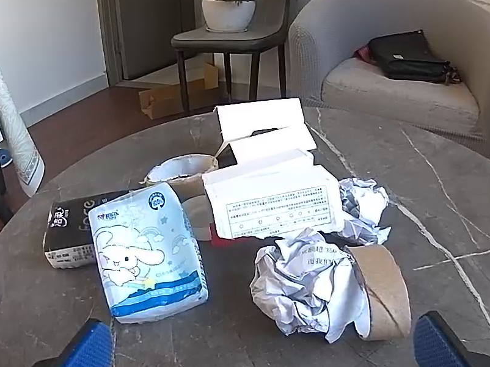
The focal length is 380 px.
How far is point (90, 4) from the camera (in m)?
1.936
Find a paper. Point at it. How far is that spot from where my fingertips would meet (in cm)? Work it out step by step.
Where the fingertips would meet: pixel (264, 312), depth ~ 12.9 cm
Paper: pixel (308, 286), depth ~ 17.7 cm
Forward = object depth - fingertip depth = 17.7 - 12.9 = 4.8 cm
Right of the fingertips ~ 2.1 cm
Down from the fingertips ~ 0.1 cm
Straight-line distance = sqrt(forward**2 + right**2 + down**2) = sqrt(4.8**2 + 2.1**2 + 0.1**2) = 5.2 cm
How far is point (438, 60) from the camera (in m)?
1.091
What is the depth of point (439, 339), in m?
0.089
